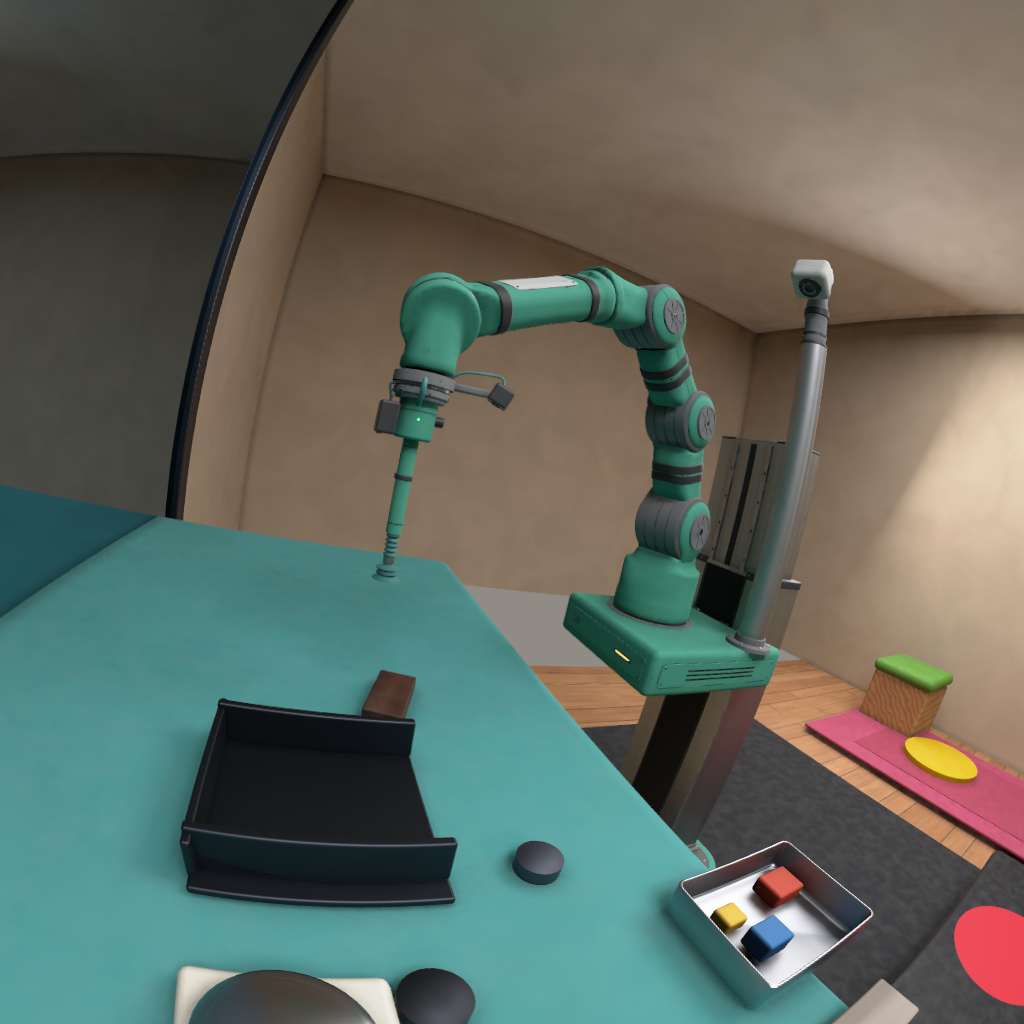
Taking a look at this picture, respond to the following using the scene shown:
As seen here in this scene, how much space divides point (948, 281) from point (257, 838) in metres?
4.060

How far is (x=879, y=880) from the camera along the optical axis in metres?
1.038

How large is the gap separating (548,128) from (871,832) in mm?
3751

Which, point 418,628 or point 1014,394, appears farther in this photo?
point 1014,394

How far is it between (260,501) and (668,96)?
11.871ft

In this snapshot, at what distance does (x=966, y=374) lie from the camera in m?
2.440

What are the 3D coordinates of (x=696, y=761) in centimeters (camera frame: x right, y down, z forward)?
(39.6, 53.6, 92.3)

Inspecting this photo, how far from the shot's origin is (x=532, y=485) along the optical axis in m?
4.055

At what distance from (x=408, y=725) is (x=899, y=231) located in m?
3.416

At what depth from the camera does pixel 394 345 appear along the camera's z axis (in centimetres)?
347.9

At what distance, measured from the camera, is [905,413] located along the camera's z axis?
2.964m

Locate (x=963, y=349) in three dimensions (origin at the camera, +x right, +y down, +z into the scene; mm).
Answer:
(3344, -1204, 2452)

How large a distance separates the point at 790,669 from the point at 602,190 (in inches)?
147.41

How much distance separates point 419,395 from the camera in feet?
1.640

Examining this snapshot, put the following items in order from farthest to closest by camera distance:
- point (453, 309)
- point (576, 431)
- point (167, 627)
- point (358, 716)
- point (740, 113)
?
point (576, 431) → point (740, 113) → point (167, 627) → point (453, 309) → point (358, 716)

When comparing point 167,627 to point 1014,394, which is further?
point 1014,394

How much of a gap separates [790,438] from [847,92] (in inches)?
76.48

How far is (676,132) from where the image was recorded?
6.435 ft

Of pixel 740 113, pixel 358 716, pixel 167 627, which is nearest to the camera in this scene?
pixel 358 716

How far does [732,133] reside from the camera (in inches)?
71.56

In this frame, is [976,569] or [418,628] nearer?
[418,628]

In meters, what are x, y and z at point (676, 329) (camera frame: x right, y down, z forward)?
(0.257, -0.285, 0.711)

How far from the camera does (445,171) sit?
2873 mm
